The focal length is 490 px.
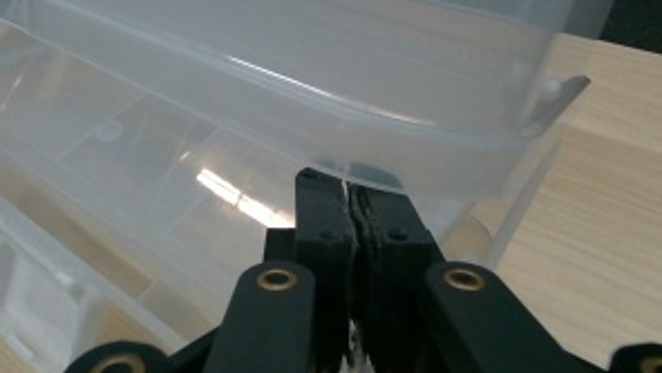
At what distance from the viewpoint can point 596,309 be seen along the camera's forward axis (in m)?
0.275

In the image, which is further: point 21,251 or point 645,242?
point 645,242

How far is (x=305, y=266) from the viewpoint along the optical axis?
8.2cm

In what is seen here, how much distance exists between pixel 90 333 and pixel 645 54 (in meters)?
0.457

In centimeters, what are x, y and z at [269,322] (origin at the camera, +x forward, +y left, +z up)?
(6.4, 0.8, -1.8)

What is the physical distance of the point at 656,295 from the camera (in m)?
0.279

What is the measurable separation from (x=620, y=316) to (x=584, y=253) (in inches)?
1.56

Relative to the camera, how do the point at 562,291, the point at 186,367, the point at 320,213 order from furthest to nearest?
the point at 562,291 > the point at 320,213 > the point at 186,367

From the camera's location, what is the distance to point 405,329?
8.3cm

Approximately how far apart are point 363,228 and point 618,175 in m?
0.306

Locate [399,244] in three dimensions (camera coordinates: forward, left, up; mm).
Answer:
(81, -11, -9)

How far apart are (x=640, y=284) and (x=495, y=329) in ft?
0.879

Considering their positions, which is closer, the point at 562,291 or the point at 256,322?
the point at 256,322

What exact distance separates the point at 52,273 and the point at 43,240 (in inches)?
0.77

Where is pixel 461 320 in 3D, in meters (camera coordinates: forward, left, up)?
(0.066, -0.017, -0.018)

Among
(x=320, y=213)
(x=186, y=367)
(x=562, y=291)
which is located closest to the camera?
(x=186, y=367)

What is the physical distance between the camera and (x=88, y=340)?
0.198 metres

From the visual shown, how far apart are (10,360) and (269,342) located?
280 mm

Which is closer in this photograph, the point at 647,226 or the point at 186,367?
the point at 186,367

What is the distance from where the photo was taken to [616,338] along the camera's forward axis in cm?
26.4

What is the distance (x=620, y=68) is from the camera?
0.408 m

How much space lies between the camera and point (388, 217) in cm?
9.1

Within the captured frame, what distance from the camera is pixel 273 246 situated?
0.091 m
